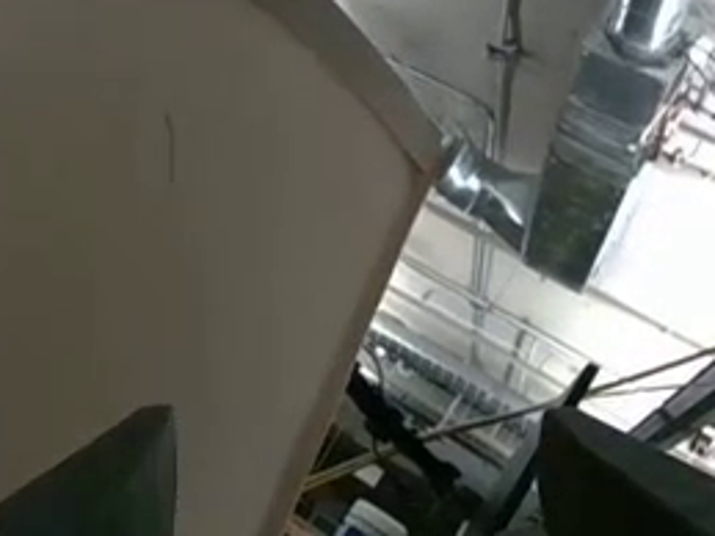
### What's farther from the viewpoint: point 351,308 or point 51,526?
point 351,308

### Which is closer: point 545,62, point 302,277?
point 302,277

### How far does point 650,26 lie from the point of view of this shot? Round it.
~262 centimetres

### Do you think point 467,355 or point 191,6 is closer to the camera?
point 191,6

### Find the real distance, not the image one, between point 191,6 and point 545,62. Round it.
~343 centimetres

